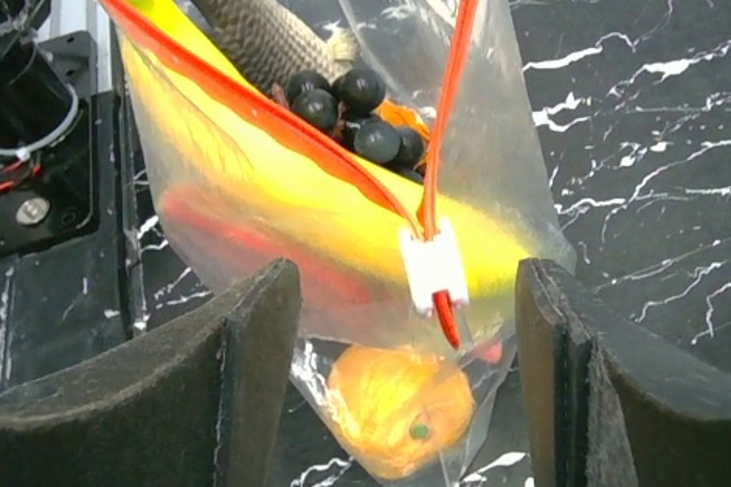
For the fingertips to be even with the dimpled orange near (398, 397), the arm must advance 0.024 metres.
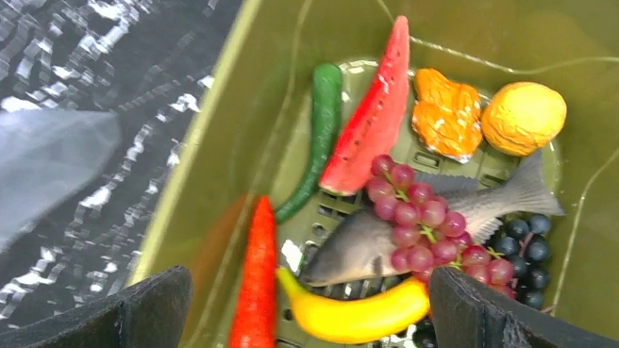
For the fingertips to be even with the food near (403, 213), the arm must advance 0.106 metres.
